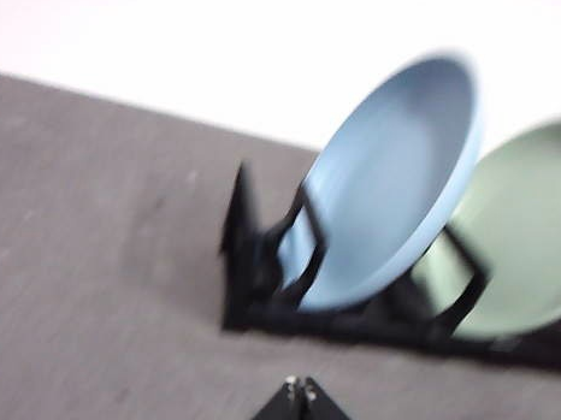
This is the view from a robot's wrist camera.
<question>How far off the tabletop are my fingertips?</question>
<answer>approximately 14.0 cm</answer>
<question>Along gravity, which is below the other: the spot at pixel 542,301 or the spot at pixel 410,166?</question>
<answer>the spot at pixel 542,301</answer>
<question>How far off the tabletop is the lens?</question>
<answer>approximately 23.1 cm</answer>
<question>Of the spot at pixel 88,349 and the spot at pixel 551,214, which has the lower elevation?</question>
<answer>the spot at pixel 88,349</answer>
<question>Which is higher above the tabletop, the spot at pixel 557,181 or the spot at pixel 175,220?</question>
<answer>the spot at pixel 557,181</answer>
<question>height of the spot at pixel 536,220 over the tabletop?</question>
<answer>approximately 9.0 cm</answer>
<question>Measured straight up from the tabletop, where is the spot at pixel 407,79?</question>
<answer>approximately 16.5 cm</answer>
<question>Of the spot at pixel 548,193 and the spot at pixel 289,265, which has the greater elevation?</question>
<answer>the spot at pixel 548,193</answer>
